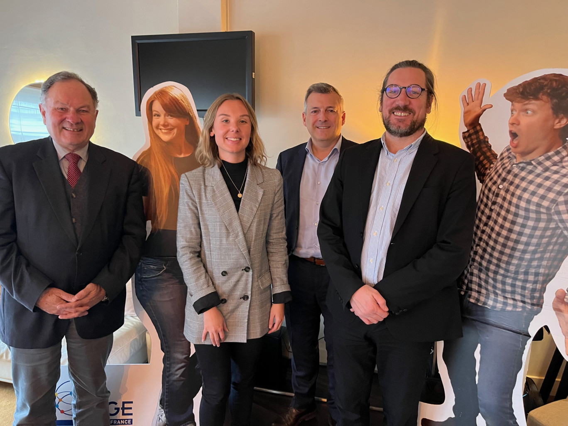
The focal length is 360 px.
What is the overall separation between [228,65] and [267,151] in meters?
0.75

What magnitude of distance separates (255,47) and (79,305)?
2.28 metres

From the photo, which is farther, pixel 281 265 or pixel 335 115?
pixel 335 115

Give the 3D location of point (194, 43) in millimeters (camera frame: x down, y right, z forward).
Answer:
(-1226, -648, 2621)

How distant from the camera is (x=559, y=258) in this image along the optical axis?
1.58 metres

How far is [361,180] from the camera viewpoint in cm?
163

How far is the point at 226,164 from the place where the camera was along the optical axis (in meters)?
1.71

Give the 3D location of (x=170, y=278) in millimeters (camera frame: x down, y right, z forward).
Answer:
(375, -645, 2062)

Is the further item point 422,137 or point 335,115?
point 335,115

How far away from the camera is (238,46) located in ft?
8.51

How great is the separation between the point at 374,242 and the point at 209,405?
107 centimetres

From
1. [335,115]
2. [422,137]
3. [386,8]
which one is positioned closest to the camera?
[422,137]

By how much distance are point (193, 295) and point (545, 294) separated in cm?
157

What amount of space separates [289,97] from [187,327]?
6.51 feet

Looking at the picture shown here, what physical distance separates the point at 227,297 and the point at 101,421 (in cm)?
106

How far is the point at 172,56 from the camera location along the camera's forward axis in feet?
8.61

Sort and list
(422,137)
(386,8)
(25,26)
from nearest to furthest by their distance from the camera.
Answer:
(422,137), (386,8), (25,26)

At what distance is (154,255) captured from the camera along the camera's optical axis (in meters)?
2.05

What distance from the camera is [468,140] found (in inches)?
72.4

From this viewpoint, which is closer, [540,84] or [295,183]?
[540,84]

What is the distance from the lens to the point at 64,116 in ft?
5.57

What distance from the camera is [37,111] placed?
320cm

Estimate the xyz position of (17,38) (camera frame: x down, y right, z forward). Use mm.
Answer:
(-1537, -2348, 3186)
